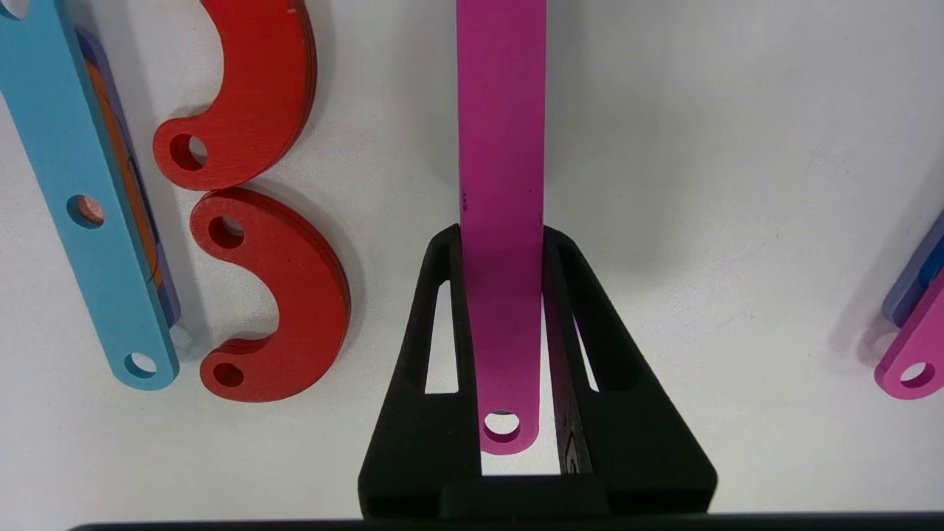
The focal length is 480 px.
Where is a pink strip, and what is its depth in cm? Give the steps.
Position in the image: (501, 222)
Edge pixels: (460, 232), (543, 232)
Apparent span = 543 − 460 = 83 px
Actual span ≈ 1.9 cm
Depth = focal length × actual span ÷ apparent span = 480 × 1.9 ÷ 83 = 11.0 cm
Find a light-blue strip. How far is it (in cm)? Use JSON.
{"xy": [96, 222], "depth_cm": 13.1}
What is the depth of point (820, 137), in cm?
12.6
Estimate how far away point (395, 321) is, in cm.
15.2
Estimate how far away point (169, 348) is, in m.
0.15
